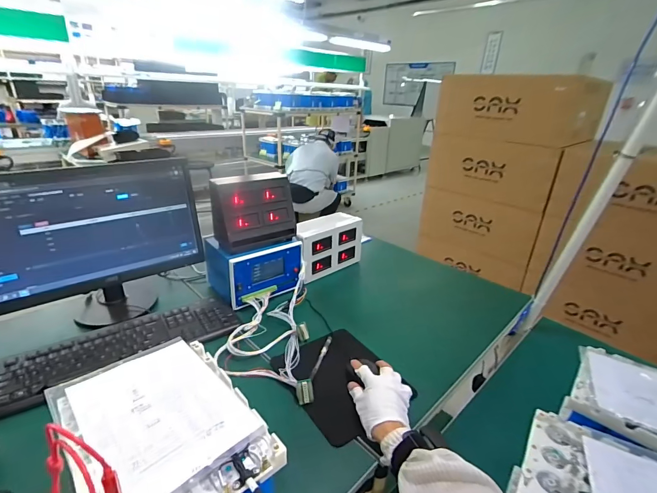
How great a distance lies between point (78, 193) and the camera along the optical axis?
729 millimetres

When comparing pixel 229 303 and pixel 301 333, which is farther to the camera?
pixel 229 303

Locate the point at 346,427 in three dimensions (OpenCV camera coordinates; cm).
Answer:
(3.0, 29.8, 56.6)

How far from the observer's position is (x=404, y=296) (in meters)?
1.314

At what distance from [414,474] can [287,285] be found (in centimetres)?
55.1

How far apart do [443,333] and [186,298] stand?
881 millimetres

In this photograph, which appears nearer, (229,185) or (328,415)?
(328,415)

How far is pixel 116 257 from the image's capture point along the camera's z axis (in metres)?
0.807

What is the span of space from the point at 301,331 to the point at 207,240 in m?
0.347

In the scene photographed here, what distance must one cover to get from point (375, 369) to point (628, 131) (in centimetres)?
69.7

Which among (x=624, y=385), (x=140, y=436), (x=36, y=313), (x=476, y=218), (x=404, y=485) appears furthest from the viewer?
(x=476, y=218)

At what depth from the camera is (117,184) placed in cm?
77.2

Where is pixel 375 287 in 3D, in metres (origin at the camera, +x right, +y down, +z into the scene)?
(0.188, 0.164, 1.379)

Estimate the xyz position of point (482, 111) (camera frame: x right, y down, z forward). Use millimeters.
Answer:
(787, -686, 1756)

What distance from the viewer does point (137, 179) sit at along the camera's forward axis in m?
0.794

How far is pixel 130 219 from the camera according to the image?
0.807 meters

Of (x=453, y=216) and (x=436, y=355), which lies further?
(x=453, y=216)

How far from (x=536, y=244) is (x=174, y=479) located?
172.4 cm

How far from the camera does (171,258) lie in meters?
0.879

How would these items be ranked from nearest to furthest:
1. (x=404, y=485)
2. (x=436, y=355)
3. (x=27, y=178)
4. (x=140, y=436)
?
(x=140, y=436), (x=404, y=485), (x=27, y=178), (x=436, y=355)

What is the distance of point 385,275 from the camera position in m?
1.337

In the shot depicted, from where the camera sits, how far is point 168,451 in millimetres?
360

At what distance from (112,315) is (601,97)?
192.2 cm
